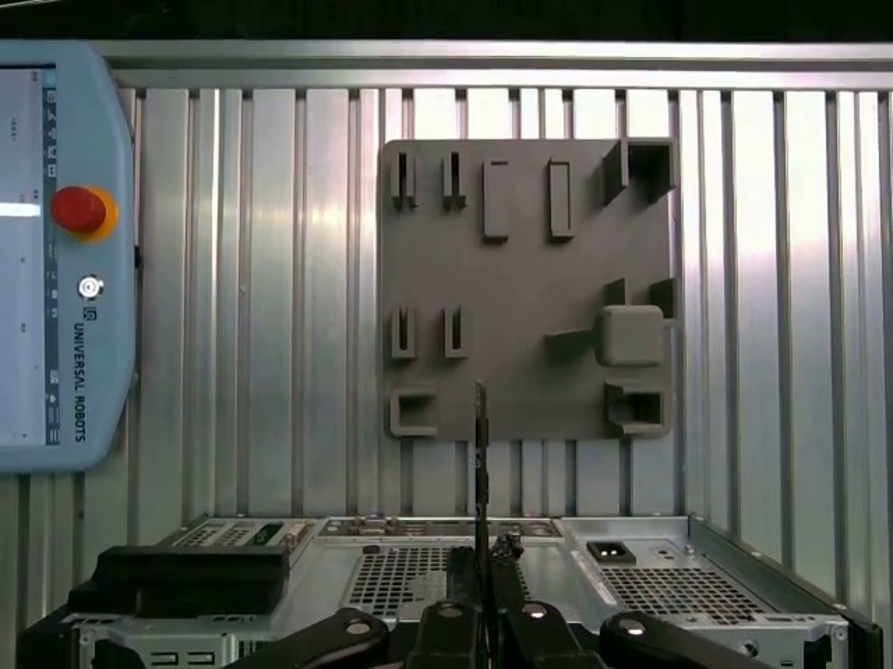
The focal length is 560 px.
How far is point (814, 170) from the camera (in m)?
0.409
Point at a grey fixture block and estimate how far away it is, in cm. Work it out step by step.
Pixel: (512, 257)
Opposite edges: (527, 142), (528, 438)
Apparent span = √((528 − 527)² + (438 − 142)²) = 296 px
True span ≈ 21.4 cm
Depth = focal length × true span / apparent span = 560 × 21.4 / 296 = 40.5 cm
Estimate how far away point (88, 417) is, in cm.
36.5
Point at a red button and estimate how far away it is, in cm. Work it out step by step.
Pixel: (78, 209)
Opposite edges: (64, 229), (90, 191)
Apparent span = √((90 − 64)² + (229 − 191)²) = 46 px
True span ≈ 2.9 cm
Depth = focal length × true span / apparent span = 560 × 2.9 / 46 = 35.3 cm
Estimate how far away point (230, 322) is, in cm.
40.0
